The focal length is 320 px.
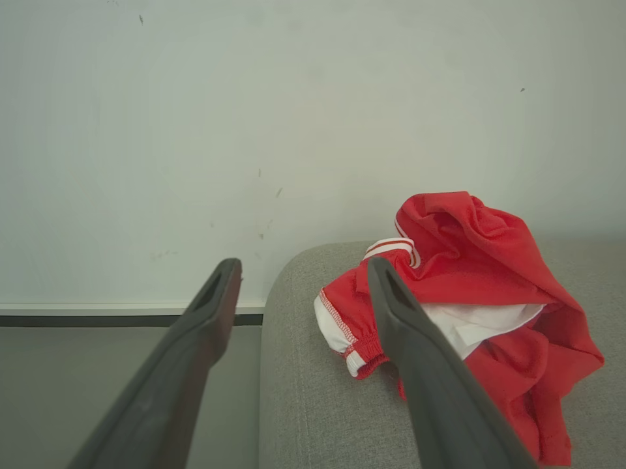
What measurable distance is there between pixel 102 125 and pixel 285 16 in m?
0.307

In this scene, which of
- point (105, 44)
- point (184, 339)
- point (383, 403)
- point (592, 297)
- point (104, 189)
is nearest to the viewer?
point (184, 339)

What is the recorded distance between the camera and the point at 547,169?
21.58 inches

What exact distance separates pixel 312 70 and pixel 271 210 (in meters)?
0.228

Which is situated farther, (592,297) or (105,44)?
(105,44)

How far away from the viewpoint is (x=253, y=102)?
47.1 cm

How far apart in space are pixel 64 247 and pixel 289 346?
0.510m

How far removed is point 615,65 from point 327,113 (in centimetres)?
43.9

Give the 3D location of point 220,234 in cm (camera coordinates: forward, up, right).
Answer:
(58.6, 0.1, -17.1)

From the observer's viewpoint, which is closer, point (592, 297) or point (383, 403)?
point (383, 403)

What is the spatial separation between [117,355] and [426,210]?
679 mm

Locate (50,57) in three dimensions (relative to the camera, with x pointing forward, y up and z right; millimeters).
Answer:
(425, 238, -352)

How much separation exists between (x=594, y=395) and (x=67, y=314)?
2.864 feet

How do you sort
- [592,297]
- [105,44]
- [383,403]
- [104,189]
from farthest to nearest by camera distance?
[104,189]
[105,44]
[592,297]
[383,403]

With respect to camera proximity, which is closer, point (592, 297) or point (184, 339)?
point (184, 339)

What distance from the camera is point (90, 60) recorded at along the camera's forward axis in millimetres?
431

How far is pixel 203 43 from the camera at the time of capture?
1.410 ft

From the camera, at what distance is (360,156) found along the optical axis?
0.522 metres

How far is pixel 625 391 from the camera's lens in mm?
253

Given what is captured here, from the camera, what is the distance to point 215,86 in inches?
18.00

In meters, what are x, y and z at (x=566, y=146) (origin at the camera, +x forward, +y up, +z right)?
(0.527, 0.149, 0.429)

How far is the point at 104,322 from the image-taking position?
686 millimetres

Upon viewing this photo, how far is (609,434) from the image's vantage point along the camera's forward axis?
22.4 centimetres
